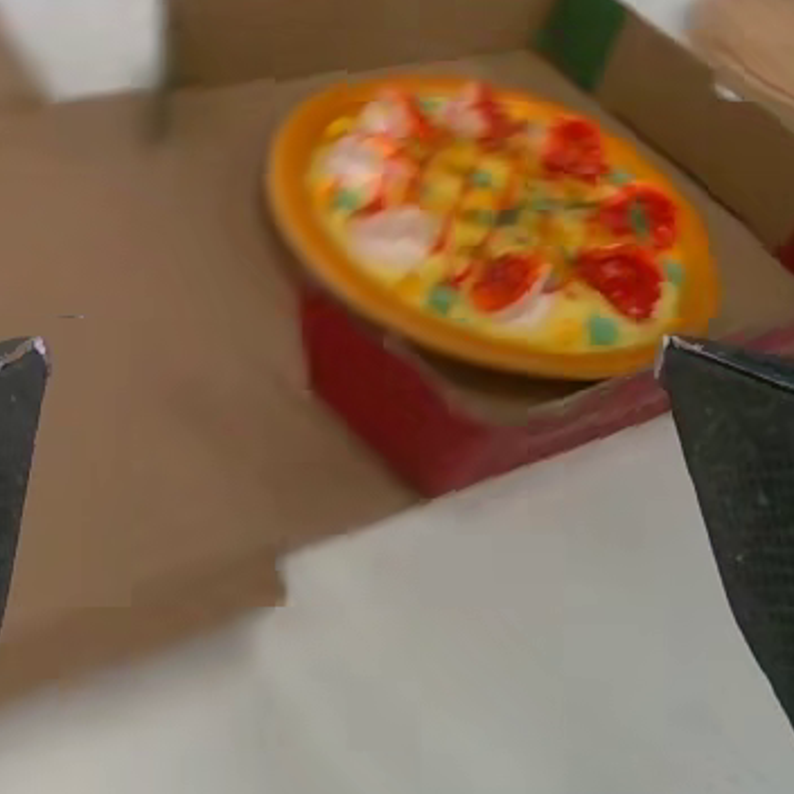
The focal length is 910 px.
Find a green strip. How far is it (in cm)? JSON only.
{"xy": [583, 23], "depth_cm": 42.3}
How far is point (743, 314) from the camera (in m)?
0.32
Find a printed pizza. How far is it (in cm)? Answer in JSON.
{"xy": [504, 215], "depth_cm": 31.0}
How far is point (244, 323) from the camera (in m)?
0.27
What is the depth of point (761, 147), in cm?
35.3
